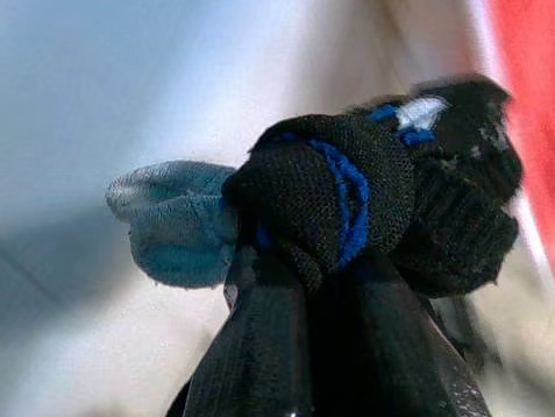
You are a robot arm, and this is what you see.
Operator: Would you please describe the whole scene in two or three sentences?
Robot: A bunched-up piece of dark knitted fabric is held at the tips of a black gripper, with a lighter grey-blue part sticking out to the left. The background is blurred, with pale bluish-white surfaces across much of it and a strip of red at the right edge.
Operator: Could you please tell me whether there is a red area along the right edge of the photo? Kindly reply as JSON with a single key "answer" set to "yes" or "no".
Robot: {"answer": "yes"}
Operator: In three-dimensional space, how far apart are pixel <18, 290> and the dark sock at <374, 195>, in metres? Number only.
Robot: 0.231
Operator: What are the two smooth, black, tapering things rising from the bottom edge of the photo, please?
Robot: The gripper's fingers.
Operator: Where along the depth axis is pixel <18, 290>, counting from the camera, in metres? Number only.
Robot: 0.249
